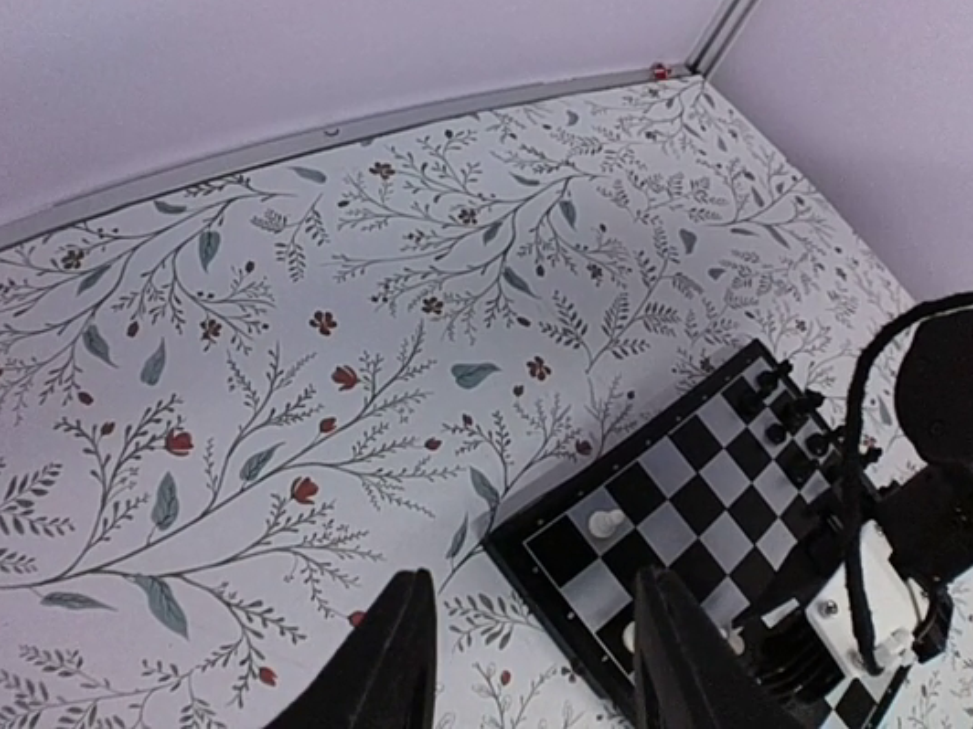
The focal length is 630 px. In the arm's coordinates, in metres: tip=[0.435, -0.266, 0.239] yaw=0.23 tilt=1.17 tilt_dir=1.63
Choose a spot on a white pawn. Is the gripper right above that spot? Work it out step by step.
White pawn: at (606, 519)
Going straight down, the gripper lands at: (366, 667)
Error right in the image ≈ 0.124 m
Error up in the image ≈ 0.090 m
Image right, in the arm's axes = (cos(yaw), sin(yaw)) = (cos(0.23), sin(0.23)) = (0.974, 0.228)
Image up, in the arm's axes = (-sin(yaw), cos(yaw)) = (-0.228, 0.974)
Move = error right × image right + error up × image up = 0.124 × (0.974, 0.228) + 0.090 × (-0.228, 0.974) = (0.100, 0.116) m
New position = tip + move = (0.435, -0.266) + (0.100, 0.116) = (0.535, -0.150) m
Length of the move = √(0.100² + 0.116²) = 0.153 m
Lined up (within 0.02 m)? 0.153 ≥ 0.02, so no
